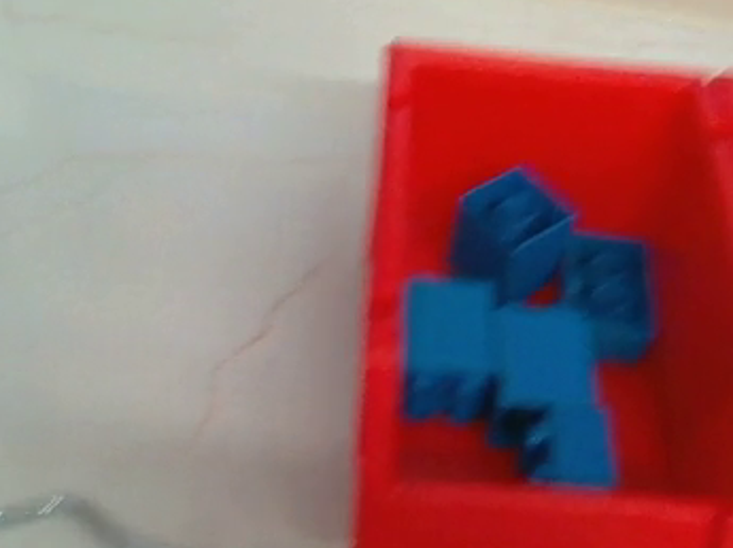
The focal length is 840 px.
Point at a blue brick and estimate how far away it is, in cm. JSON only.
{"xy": [447, 313], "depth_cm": 28.8}
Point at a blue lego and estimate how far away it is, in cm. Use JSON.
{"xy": [515, 228], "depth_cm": 30.6}
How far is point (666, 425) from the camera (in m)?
0.299
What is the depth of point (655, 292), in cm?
31.8
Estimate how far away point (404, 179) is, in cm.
26.4
